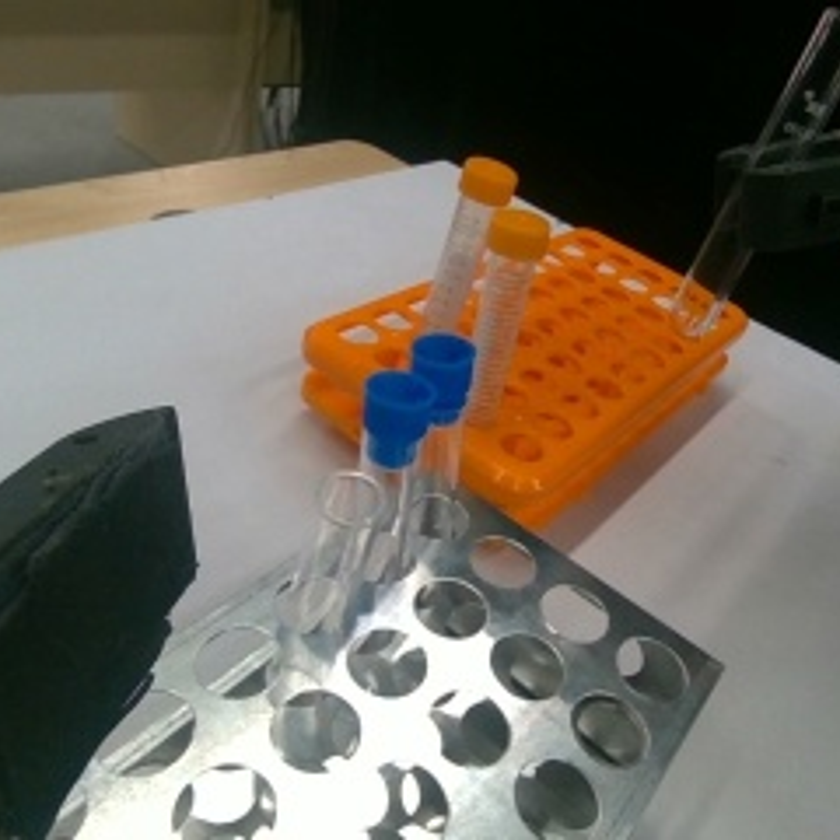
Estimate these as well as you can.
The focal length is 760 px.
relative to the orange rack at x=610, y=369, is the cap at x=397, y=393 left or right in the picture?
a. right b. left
b. left
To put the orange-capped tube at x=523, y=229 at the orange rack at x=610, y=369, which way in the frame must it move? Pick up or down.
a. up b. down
b. down
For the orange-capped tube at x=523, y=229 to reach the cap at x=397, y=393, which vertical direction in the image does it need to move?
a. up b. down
b. down
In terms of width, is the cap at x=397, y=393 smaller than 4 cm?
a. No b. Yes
b. Yes
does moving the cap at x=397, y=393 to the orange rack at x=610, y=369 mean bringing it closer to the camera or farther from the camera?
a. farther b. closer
a. farther
